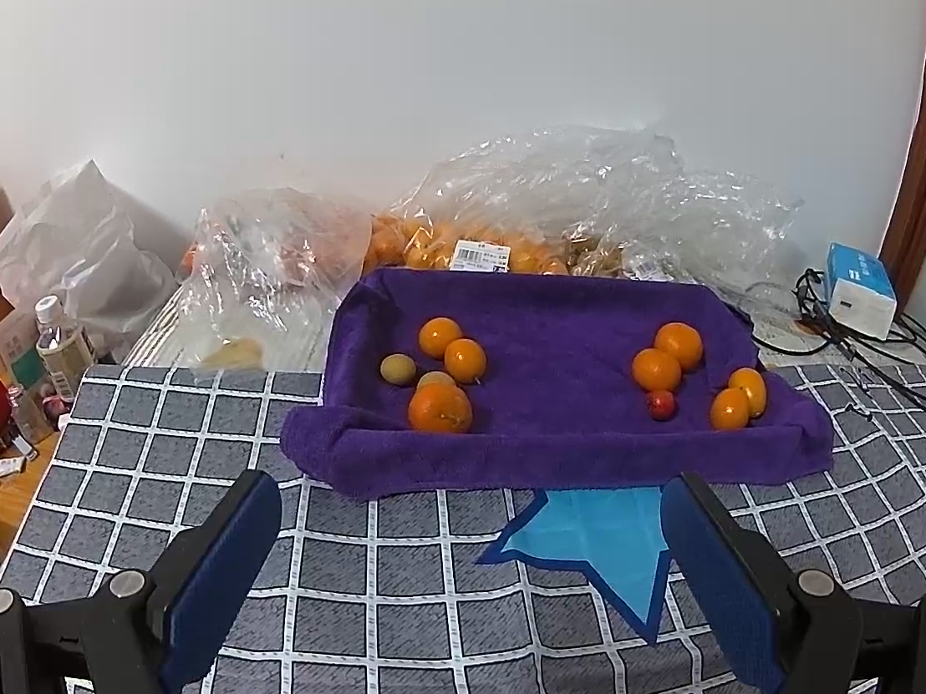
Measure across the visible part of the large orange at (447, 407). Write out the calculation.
Physical size ≈ 4.0 cm
Edges: (408, 407), (470, 407)
Size in the image = 470 - 408 = 62 px
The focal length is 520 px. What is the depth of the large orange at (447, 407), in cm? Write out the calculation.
Distance from the camera = focal length · physical size / size in the image = 520 · 4.0 / 62 = 33.5 cm
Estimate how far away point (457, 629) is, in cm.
23.3
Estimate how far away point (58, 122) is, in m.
0.504
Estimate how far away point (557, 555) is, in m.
0.275
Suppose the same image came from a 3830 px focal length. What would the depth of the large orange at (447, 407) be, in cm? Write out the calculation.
Distance from the camera = focal length · physical size / size in the image = 3830 · 4.0 / 62 = 247.1 cm
